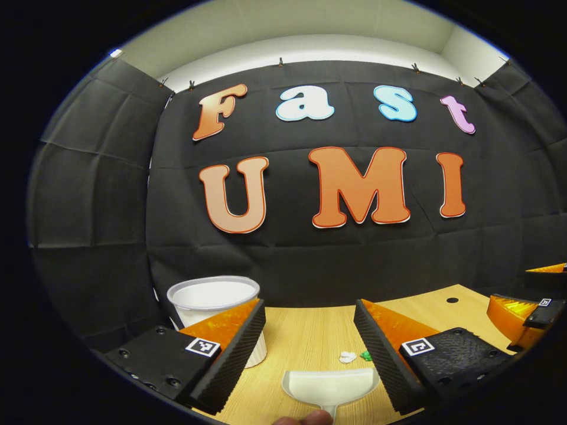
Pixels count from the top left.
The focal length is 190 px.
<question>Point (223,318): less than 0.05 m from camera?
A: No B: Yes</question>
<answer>A</answer>
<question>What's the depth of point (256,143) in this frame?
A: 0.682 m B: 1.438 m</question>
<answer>A</answer>
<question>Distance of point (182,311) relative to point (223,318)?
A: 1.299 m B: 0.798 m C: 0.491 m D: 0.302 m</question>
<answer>D</answer>
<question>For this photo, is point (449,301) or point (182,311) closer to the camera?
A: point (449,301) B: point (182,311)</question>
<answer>B</answer>
